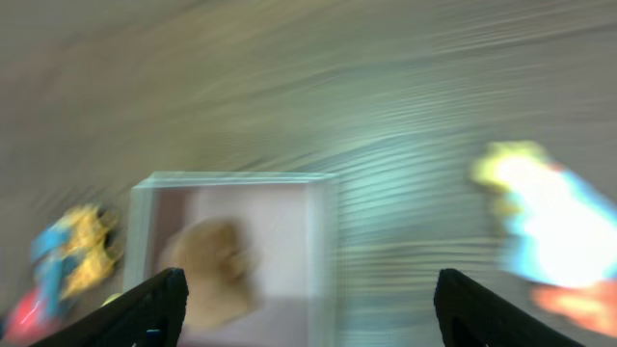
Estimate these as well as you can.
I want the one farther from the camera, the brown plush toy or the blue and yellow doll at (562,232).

The brown plush toy.

